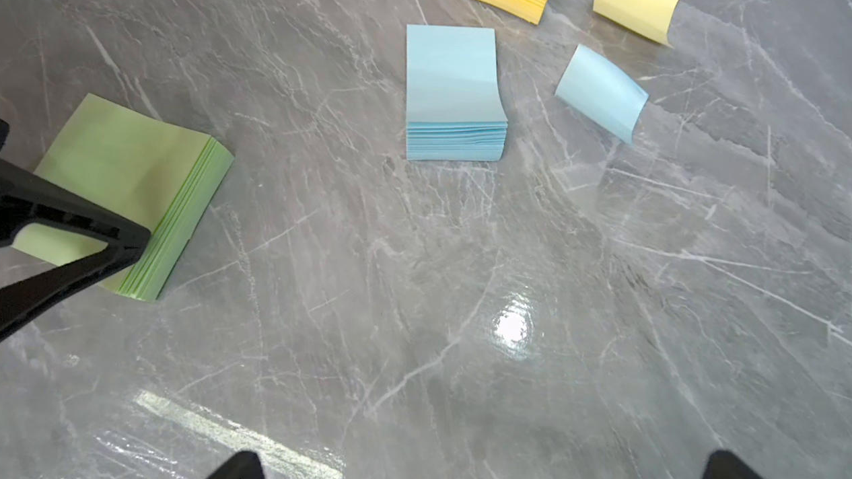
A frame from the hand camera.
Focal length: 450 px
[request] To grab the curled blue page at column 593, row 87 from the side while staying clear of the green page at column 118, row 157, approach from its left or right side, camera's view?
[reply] right
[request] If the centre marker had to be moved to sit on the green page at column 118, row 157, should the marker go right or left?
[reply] left
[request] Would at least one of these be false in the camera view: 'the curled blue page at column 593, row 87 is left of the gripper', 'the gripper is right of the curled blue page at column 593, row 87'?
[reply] yes
